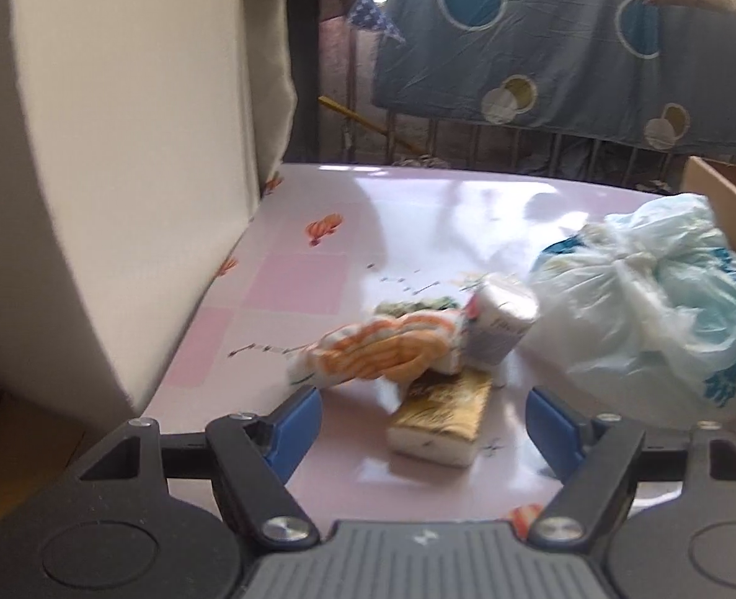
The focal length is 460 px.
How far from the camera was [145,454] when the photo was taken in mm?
82

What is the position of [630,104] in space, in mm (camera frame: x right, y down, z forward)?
(883, -670, 1297)

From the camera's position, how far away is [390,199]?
589 mm

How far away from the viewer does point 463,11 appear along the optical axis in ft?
4.114

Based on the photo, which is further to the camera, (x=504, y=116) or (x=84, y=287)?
(x=504, y=116)

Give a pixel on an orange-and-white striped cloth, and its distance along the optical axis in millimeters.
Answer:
(382, 352), 303 millimeters

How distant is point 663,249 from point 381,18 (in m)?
0.802

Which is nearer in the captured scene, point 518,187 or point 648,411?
point 648,411

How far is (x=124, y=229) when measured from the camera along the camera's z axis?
1.033 feet

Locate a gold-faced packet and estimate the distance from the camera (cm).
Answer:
(444,411), 28.6 cm

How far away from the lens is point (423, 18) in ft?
4.254

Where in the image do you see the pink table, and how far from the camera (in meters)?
[320,290], 0.451 meters

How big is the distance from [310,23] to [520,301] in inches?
29.33

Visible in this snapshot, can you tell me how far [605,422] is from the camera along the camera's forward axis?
0.091 metres

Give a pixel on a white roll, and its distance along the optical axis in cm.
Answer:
[496, 319], 31.5 cm

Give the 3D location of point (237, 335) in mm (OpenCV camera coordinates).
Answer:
(-117, 32, 402)

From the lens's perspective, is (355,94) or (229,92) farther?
(355,94)

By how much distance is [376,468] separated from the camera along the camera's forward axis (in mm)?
295

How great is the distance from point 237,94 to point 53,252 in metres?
0.290

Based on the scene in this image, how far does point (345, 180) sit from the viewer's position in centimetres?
63.0

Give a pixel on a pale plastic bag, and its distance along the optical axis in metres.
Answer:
(642, 297), 0.294 metres

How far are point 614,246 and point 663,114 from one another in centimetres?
136.5
